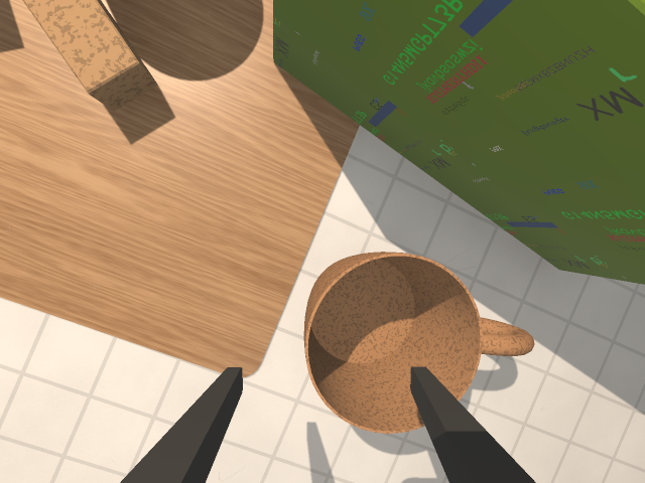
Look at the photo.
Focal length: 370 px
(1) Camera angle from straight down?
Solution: 8°.
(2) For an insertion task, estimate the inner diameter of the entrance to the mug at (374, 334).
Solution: 7.4cm.
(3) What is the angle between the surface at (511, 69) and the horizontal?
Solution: 90°.
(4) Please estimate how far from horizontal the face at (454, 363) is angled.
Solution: 86°.
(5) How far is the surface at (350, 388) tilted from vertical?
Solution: 6°.
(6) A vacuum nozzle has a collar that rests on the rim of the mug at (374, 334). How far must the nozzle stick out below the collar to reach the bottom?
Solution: 5.8cm.
